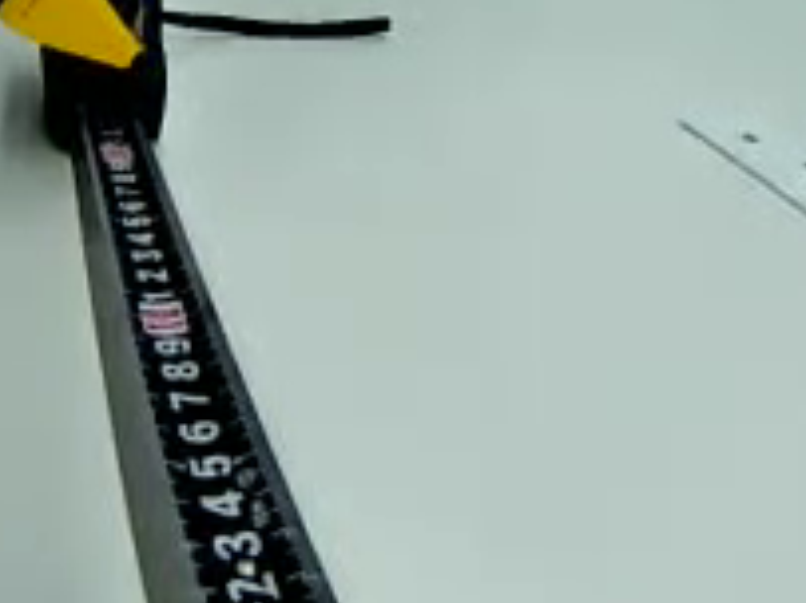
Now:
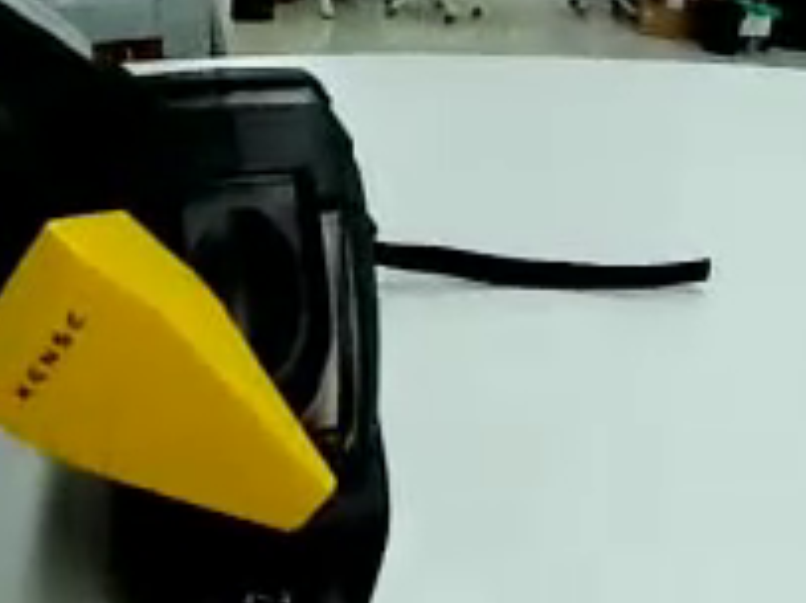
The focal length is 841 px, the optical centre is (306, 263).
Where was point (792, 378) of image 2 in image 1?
[429, 78]
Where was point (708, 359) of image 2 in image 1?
[375, 69]
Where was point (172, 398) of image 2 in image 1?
out of view
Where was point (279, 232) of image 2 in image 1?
out of view
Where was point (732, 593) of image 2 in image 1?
[353, 143]
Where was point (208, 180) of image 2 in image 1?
out of view
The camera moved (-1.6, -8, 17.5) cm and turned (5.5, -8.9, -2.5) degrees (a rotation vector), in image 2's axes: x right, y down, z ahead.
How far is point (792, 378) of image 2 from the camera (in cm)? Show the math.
Same point in image 1: (429, 78)
Lens distortion: too large to triangulate
Estimated depth ~ 21.0 cm
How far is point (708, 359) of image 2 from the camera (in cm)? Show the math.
Same point in image 1: (375, 69)
Lens distortion: too large to triangulate
Estimated depth ~ 21.9 cm
